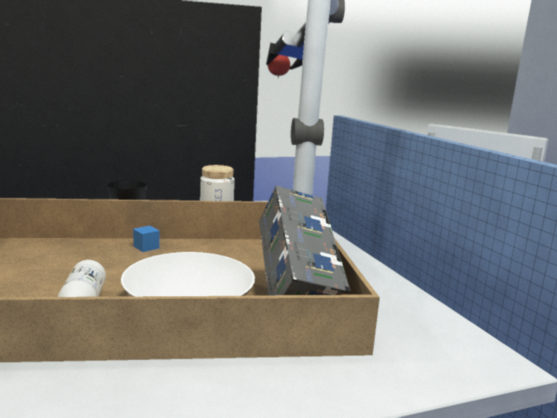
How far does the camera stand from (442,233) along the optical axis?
0.929 m

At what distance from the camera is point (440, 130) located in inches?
77.93

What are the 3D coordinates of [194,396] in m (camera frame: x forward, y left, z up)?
(0.513, 0.085, -0.189)

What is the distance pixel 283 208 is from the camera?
2.289ft

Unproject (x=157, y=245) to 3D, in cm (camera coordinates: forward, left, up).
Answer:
(88.5, 21.2, -6.3)

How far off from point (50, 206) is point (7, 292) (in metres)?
0.232

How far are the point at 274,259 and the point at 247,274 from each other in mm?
67

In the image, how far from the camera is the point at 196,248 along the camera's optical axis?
90.3 cm

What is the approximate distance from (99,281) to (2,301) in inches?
6.13

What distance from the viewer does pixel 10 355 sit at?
54.3 cm

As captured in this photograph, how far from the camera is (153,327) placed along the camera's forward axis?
559 millimetres

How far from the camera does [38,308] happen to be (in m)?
0.532

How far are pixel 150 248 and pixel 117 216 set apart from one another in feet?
0.317

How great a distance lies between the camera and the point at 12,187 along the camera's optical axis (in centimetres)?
126.1

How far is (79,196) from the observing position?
4.362 ft

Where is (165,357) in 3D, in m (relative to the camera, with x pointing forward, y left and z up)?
(0.571, 0.127, -0.167)
